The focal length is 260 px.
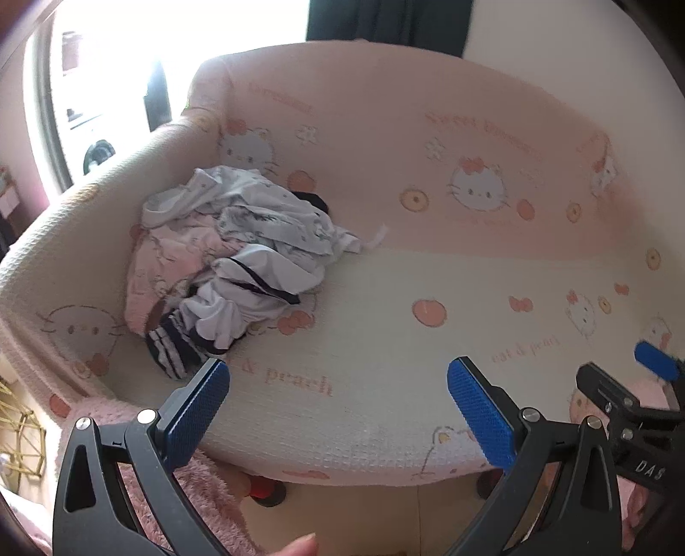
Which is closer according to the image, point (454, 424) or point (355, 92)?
point (454, 424)

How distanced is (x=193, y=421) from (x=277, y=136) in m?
0.671

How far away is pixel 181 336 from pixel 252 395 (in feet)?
0.386

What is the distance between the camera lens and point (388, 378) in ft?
1.057

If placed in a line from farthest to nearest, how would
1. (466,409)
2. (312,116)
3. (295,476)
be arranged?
(312,116) → (295,476) → (466,409)

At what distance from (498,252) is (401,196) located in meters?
0.267

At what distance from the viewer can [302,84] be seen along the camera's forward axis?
19.57 inches

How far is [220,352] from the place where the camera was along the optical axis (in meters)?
0.306

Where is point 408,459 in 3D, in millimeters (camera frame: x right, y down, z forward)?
(78, 200, 246)

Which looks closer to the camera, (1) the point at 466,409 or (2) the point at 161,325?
(1) the point at 466,409

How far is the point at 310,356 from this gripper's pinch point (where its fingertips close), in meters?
0.220

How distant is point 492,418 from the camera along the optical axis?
6.7cm

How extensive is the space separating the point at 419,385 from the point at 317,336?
15.5 centimetres

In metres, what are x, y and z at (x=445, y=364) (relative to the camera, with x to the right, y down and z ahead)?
(0.147, 0.111, 0.335)

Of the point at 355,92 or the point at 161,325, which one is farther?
the point at 355,92

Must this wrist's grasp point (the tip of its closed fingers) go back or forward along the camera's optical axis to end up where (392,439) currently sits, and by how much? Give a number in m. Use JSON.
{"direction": "forward", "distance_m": 0.135}

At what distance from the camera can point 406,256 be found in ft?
1.617

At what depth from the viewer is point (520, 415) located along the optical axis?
0.061 meters

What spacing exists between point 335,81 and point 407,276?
1.597 ft

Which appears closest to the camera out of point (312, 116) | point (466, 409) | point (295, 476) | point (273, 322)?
point (466, 409)

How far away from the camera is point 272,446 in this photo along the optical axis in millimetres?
250

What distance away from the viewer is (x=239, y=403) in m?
0.283

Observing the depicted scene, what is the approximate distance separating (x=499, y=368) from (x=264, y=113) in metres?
0.740

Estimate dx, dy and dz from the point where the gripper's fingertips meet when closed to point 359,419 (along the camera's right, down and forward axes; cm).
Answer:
(2.4, 12.5, 15.2)

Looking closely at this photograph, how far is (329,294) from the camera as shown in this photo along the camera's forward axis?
421 millimetres

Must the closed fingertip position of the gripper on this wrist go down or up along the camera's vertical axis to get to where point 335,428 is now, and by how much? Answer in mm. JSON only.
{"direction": "down", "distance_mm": 131}

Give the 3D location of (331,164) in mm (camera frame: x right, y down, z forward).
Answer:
(-21, -299, 603)
